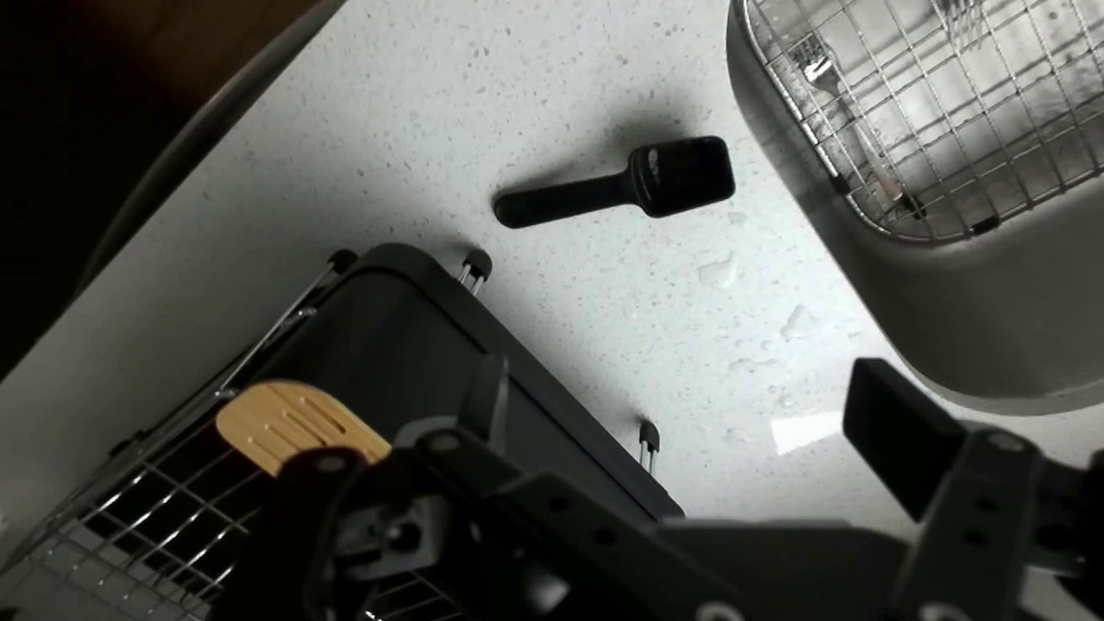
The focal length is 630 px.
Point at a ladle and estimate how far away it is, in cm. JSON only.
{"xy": [617, 183], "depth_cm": 37.3}
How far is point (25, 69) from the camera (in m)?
1.353
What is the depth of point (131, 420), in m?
0.544
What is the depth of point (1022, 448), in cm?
11.3
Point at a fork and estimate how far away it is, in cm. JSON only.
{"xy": [817, 69], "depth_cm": 55.2}
